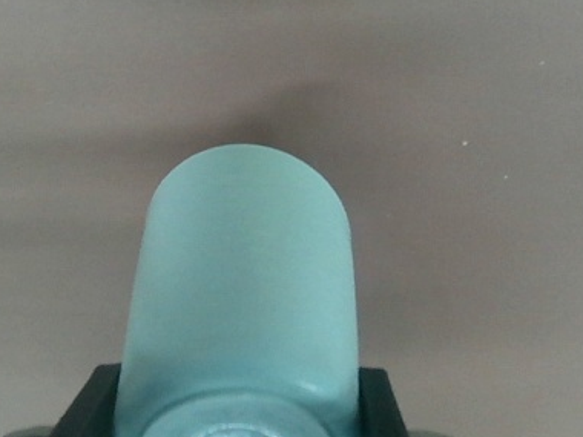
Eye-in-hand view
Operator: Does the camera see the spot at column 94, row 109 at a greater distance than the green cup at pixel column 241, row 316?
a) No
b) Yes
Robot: b
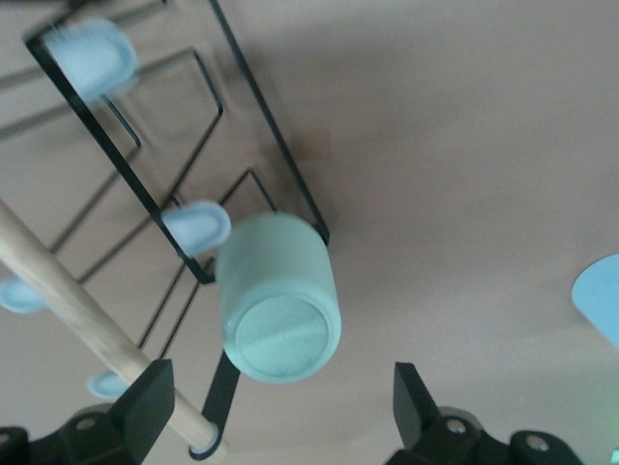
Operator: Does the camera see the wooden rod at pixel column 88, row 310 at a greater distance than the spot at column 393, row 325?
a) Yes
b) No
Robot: b
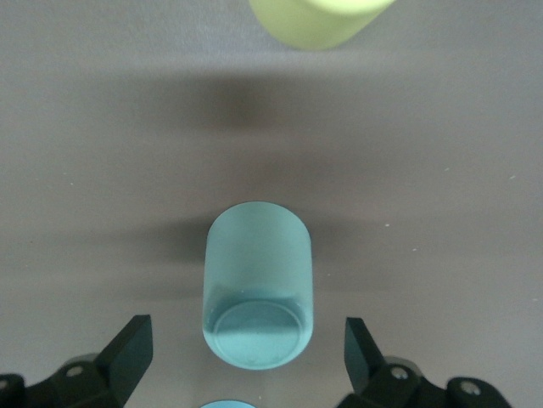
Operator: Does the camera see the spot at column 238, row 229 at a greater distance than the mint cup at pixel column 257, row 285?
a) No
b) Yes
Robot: b
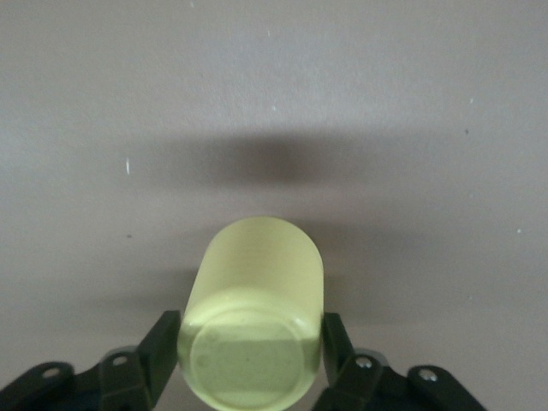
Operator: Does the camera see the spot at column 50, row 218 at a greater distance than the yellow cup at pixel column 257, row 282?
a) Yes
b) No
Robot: a
